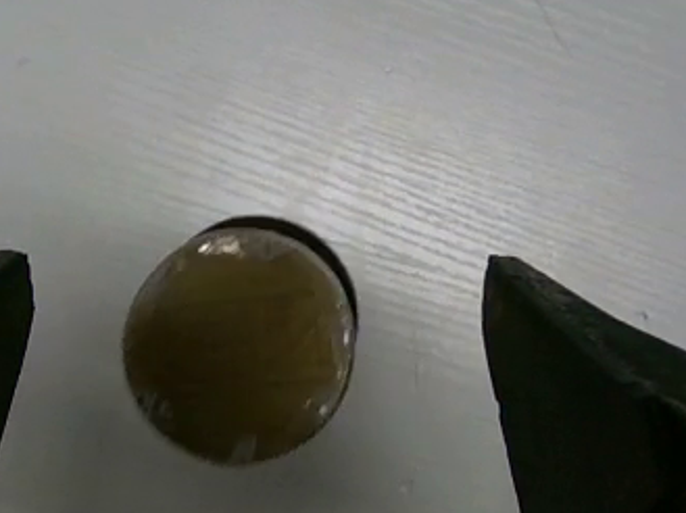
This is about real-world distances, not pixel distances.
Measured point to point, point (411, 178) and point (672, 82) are 3 in apart.
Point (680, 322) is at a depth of 10 in.
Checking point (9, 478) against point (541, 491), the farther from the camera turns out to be point (9, 478).
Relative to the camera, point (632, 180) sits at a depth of 10 in.
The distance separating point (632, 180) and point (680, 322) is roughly 2 in.
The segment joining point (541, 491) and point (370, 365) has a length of 5 in.
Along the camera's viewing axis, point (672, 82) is 10 in out.
